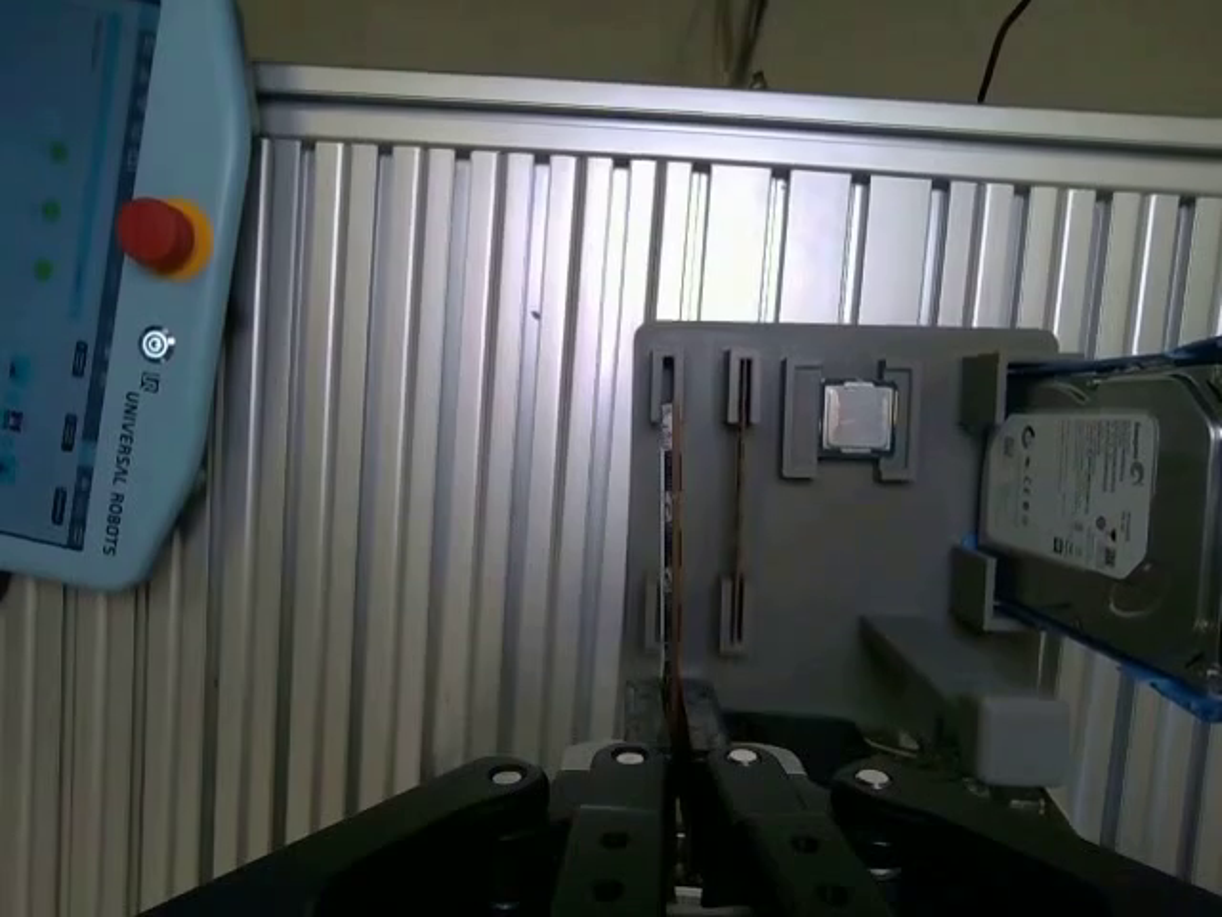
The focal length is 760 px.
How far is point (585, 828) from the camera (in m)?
0.09
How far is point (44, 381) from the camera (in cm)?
35.9
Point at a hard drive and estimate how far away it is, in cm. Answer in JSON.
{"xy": [1100, 495], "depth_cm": 27.3}
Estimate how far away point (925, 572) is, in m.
0.37
